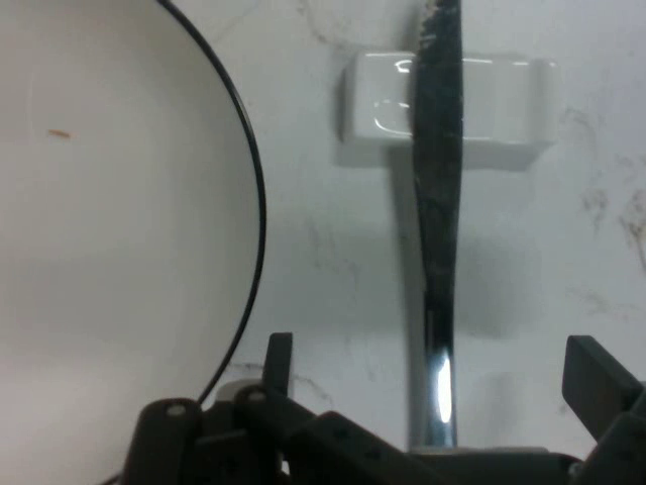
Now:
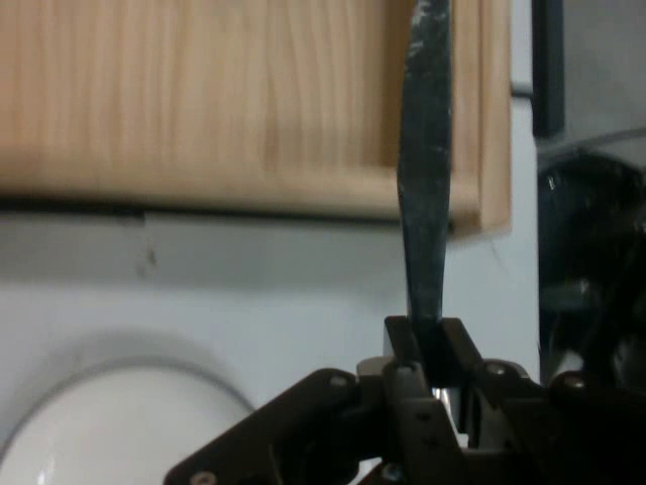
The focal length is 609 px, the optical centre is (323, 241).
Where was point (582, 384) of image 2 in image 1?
on the gripper
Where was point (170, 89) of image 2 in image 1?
out of view
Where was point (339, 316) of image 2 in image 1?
out of view
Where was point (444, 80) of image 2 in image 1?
moved
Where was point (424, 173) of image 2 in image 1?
moved
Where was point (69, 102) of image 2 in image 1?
out of view
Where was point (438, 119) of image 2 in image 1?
moved
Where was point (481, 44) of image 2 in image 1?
out of view
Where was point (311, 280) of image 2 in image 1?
out of view
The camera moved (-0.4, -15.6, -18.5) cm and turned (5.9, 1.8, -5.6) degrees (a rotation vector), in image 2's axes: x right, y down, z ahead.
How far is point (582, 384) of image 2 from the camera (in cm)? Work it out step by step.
Match in image 1: it moves with the camera, so can't triangulate
Estimated depth: about 13.7 cm
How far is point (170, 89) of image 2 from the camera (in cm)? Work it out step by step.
Match in image 1: out of view, so can't triangulate
Estimated depth: about 41.2 cm
